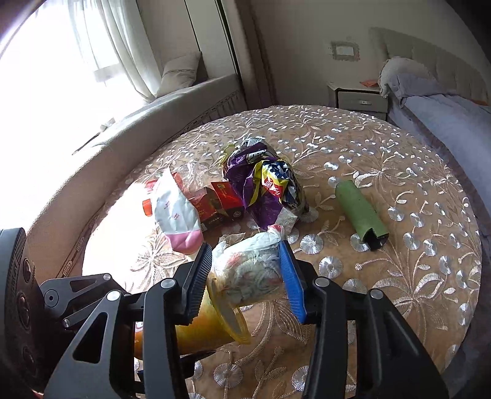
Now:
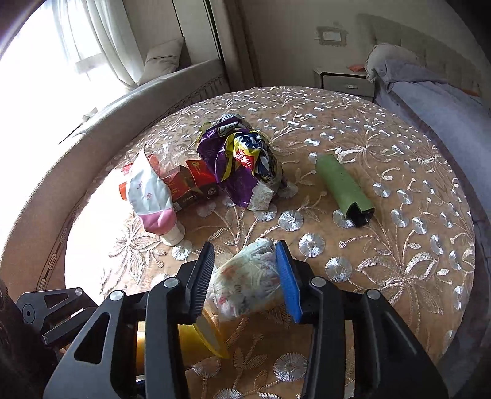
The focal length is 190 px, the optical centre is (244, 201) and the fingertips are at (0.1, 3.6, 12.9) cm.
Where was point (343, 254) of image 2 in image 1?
[359, 276]
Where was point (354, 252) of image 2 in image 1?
[369, 274]
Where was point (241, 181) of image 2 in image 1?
[267, 206]
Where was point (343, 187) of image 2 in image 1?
[360, 213]
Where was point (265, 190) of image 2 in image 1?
[289, 215]
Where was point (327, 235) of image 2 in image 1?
[345, 259]
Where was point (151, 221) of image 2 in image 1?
[179, 242]
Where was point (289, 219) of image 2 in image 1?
[310, 243]
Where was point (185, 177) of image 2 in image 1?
[210, 199]
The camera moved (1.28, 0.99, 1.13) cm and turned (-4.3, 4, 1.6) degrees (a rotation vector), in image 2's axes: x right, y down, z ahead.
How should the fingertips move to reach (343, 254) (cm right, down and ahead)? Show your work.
Match in image 1: (359, 276)
Lens distortion: too large to triangulate
Estimated depth ≈ 14.7 cm
Right of the camera ≈ 8.8 cm
Down from the camera ≈ 4.7 cm
Offset = (right, down, depth) - fingertips = (8.8, 4.7, 14.7) - (0.1, 3.6, 12.9) = (8.7, 1.1, 1.8) cm
Would the fingertips close on that exact spot? no
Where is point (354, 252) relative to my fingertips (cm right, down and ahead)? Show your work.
Match in image 1: (369, 274)
Lens distortion: too large to triangulate
Estimated depth ≈ 14.4 cm
Right of the camera ≈ 9.8 cm
Down from the camera ≈ 4.5 cm
Offset = (right, down, depth) - fingertips = (9.8, 4.5, 14.4) - (0.1, 3.6, 12.9) = (9.7, 0.9, 1.5) cm
Would the fingertips close on that exact spot? no
